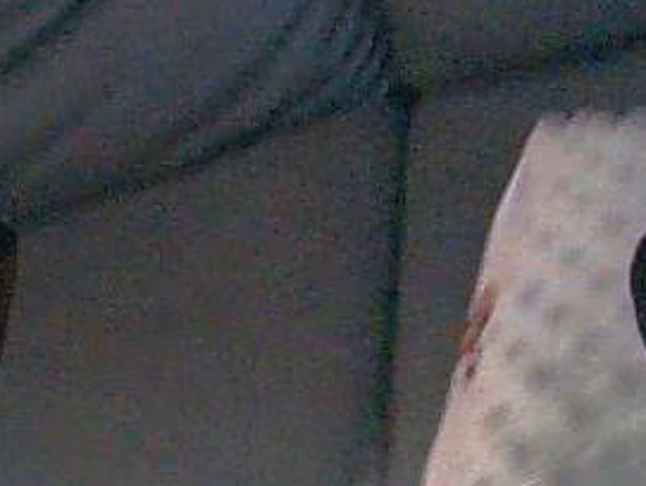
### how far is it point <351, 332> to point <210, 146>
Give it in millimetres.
My estimate is 193 millimetres.

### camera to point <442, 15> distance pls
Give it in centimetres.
Looks like 56.5 centimetres.

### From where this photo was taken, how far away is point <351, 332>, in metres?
0.462 metres or so.

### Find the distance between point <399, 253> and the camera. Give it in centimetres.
Close to 49.8 centimetres.

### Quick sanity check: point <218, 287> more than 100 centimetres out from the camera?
No

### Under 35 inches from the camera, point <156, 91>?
Yes

